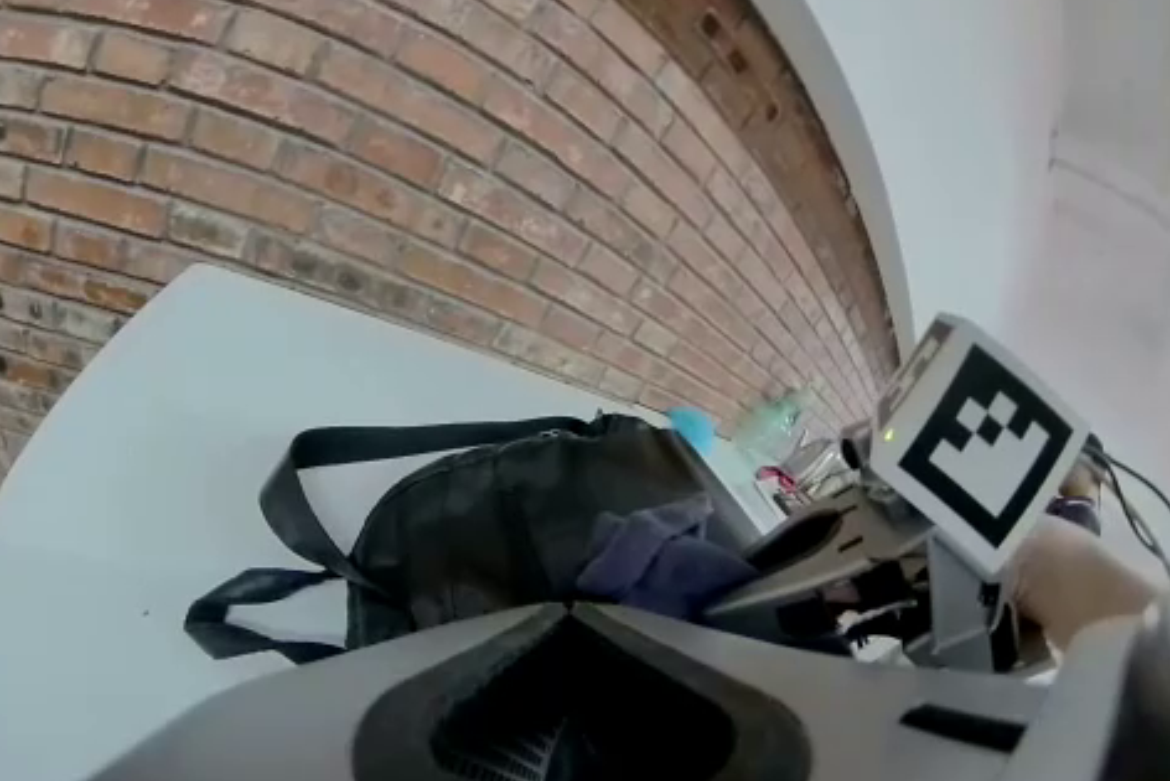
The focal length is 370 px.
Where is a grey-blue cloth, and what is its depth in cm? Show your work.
Pixel: (653, 561)
Edges: (579, 578), (725, 550)
Apparent size = √((725 - 579)² + (578 - 550)²) = 149 px
Actual size ≈ 8.4 cm
Depth = focal length · actual size / apparent size = 370 · 8.4 / 149 = 20.9 cm
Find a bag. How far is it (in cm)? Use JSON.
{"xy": [489, 531], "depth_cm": 24.1}
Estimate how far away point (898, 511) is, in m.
0.116
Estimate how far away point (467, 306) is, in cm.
53.7
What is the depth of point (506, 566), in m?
0.219
